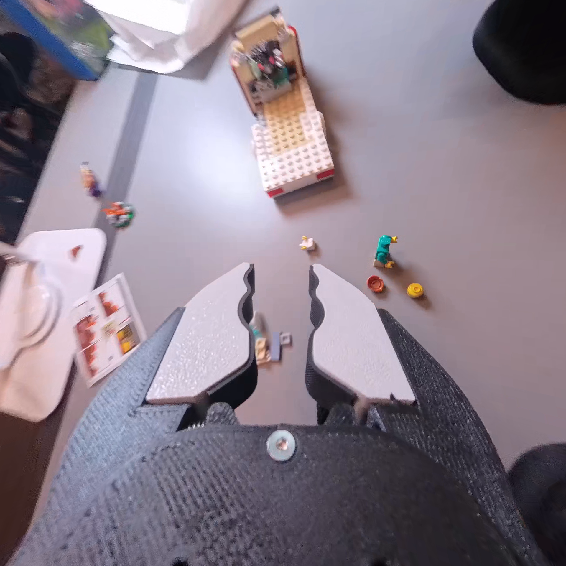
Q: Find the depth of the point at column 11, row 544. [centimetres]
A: 23
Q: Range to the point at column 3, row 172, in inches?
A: 53
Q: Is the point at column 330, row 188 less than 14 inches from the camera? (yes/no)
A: Yes
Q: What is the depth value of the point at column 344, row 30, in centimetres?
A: 27
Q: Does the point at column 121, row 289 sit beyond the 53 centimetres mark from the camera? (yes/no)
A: No
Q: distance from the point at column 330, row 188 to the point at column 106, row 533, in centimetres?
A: 24
